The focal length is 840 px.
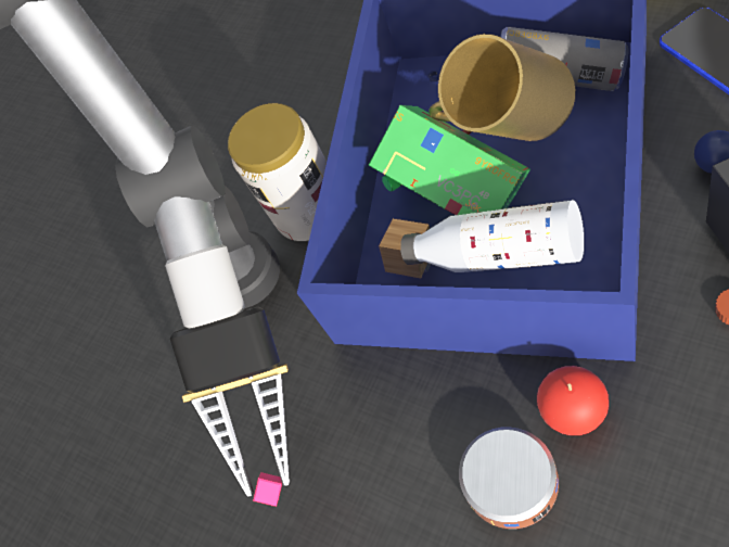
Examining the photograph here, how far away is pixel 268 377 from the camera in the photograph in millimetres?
737

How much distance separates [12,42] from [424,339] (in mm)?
894

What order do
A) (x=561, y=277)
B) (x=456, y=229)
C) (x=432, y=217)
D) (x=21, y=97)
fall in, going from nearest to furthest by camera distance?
1. (x=456, y=229)
2. (x=561, y=277)
3. (x=432, y=217)
4. (x=21, y=97)

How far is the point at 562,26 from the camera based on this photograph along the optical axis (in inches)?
38.15

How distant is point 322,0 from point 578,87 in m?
0.39

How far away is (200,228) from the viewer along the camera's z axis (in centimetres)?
71.6

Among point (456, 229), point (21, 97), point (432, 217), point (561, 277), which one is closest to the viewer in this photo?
point (456, 229)

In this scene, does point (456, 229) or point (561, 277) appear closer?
point (456, 229)

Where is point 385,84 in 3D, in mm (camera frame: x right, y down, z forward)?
(25, -226, 1008)

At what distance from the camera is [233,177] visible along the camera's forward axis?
1.05m

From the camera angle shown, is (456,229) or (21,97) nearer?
(456,229)

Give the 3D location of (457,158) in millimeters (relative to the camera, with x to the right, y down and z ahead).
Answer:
(91, -112, 831)

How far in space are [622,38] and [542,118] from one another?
217 mm

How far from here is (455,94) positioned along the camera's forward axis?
2.765 ft

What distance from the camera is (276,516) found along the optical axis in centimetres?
82.4

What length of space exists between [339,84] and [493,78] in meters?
0.25

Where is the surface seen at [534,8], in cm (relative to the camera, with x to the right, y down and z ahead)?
(18.9, -29.6, 95.1)

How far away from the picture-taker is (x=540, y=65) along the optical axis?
805mm

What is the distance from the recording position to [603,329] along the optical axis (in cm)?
75.1

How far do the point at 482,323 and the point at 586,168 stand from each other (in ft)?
0.78

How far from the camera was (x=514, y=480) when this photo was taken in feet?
2.44

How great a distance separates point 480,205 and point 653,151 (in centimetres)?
21.2
